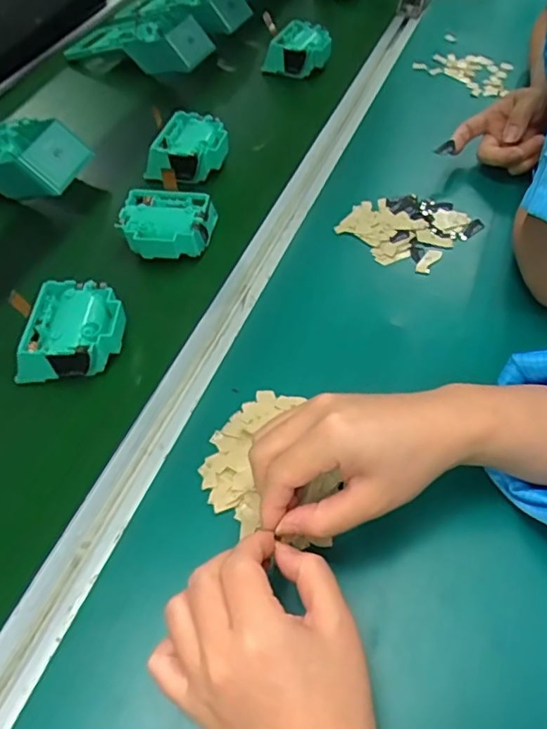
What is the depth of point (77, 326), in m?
0.422
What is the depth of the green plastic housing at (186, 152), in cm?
59.0
